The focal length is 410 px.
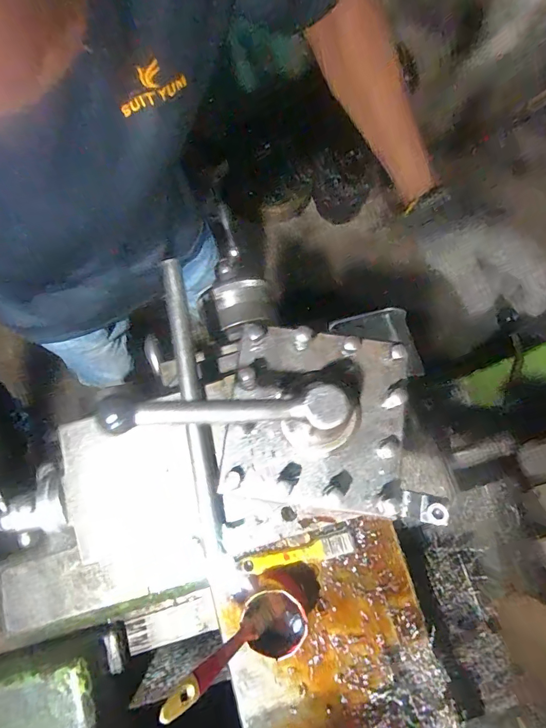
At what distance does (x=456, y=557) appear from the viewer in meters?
0.58

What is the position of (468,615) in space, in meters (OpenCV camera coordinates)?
(0.261, 0.336, 0.547)

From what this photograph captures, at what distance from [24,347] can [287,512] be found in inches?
53.95

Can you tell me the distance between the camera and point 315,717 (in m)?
0.41

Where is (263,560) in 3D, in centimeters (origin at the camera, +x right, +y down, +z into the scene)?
(-1.0, 21.1, 44.0)

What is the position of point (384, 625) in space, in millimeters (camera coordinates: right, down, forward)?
(118, 277, 432)

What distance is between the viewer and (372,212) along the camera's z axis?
1462 mm

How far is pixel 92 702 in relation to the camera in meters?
0.44

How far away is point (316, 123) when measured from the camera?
1.27m

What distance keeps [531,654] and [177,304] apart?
1.483 feet

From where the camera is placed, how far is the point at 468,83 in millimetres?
1244

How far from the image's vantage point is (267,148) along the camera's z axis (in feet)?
4.36

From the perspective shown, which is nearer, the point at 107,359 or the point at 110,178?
the point at 110,178

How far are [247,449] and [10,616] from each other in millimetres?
401

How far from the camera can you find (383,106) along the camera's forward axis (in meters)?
0.42

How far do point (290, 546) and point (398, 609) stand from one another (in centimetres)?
13.0

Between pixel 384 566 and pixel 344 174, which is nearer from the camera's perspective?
pixel 384 566

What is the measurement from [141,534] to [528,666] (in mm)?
396

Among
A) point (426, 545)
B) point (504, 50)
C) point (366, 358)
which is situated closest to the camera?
point (366, 358)

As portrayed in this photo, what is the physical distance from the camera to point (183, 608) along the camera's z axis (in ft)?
1.75

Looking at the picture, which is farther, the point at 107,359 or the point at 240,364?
the point at 107,359

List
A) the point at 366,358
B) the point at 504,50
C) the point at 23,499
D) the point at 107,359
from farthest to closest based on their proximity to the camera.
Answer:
1. the point at 504,50
2. the point at 107,359
3. the point at 23,499
4. the point at 366,358

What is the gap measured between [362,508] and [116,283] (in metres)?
0.45
